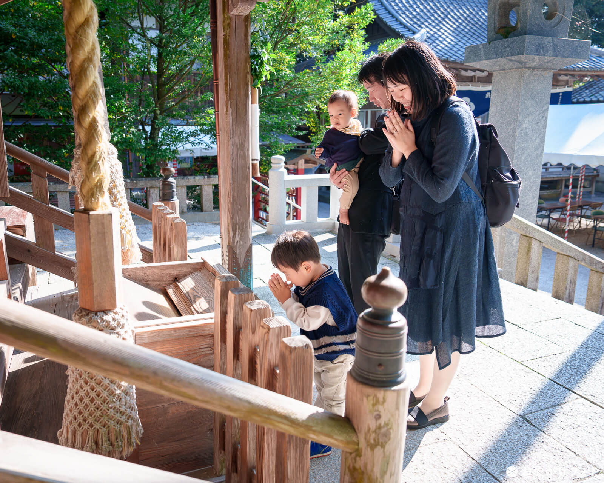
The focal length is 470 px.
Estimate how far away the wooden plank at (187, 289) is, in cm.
226.8
